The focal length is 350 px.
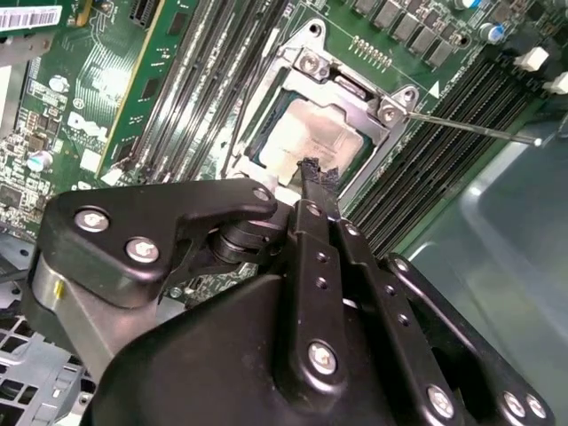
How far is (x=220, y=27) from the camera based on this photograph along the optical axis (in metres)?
0.154

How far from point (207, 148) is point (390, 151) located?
9.7 cm

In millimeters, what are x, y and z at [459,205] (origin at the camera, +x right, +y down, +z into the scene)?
(101, -3, 201)

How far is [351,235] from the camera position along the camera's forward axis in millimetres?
123

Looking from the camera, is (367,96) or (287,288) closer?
(287,288)

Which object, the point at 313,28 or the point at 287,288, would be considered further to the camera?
the point at 313,28

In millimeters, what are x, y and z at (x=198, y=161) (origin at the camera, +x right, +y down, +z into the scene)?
(-45, -26, 188)

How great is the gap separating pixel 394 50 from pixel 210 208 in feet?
0.402

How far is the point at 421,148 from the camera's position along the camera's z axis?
185 millimetres

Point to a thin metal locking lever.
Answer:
[470, 127]

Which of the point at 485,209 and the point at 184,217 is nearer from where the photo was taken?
the point at 184,217

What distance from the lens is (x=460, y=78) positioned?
16.9 cm

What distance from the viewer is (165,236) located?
0.253 feet

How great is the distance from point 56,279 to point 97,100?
13.1 cm

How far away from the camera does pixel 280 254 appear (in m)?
0.108

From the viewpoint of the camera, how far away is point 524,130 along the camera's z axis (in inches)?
7.17

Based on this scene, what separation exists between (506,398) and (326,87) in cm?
13.5

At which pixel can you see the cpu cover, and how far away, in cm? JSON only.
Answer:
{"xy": [355, 93], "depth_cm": 16.7}

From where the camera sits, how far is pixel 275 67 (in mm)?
164
